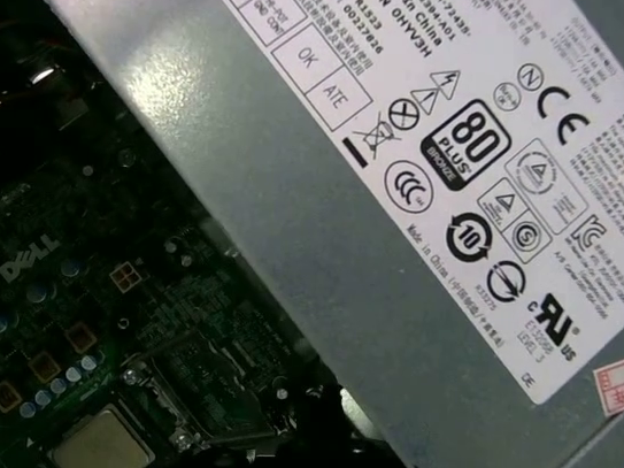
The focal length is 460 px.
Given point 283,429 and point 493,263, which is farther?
point 283,429

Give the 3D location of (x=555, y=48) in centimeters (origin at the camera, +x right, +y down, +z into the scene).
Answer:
(3.6, -2.7, 6.8)

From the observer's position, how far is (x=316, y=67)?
0.062 m

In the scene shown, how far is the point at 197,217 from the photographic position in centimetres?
19.9

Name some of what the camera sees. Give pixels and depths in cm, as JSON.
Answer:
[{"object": "cpu", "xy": [100, 452], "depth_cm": 18.4}, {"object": "grey labelled power supply", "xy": [407, 174], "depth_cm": 6.4}]

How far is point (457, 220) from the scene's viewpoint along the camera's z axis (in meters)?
0.065

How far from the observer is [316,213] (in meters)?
0.061

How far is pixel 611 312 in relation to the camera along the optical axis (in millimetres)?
68

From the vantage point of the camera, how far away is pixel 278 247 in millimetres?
61

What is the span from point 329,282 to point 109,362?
0.530 ft

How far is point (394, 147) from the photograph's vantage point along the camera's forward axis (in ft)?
0.208

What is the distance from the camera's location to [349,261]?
0.062 m

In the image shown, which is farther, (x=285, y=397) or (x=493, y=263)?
(x=285, y=397)

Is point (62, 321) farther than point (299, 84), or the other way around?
point (62, 321)

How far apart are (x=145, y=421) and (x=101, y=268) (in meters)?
0.067

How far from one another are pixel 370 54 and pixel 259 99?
0.67 inches

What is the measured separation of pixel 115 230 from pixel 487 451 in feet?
0.557

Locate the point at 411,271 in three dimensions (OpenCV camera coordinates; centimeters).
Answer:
(1.4, 0.5, 6.3)
